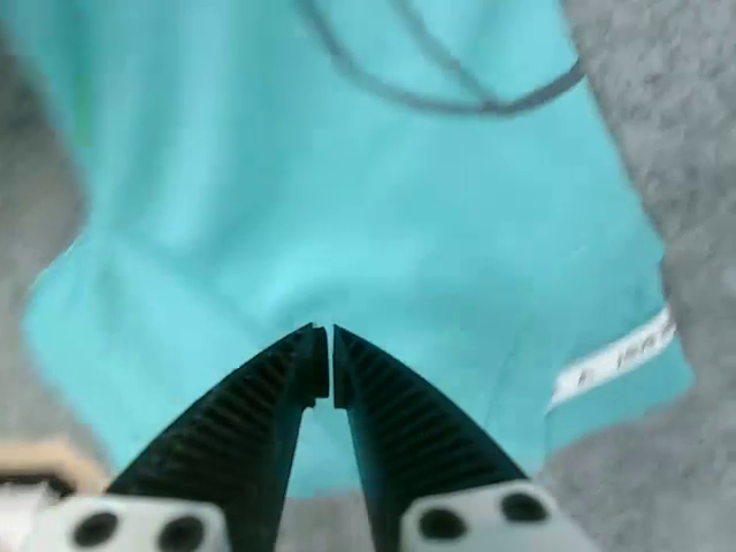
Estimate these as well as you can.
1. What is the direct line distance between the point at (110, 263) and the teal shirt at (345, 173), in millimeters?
About 86 mm.
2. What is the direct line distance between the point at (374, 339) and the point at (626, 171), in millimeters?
About 99 mm.
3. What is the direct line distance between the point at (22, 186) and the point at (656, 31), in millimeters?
About 196 mm.
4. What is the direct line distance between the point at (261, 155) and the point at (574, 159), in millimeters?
About 96 mm.
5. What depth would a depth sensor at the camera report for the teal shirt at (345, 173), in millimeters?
About 164 mm.
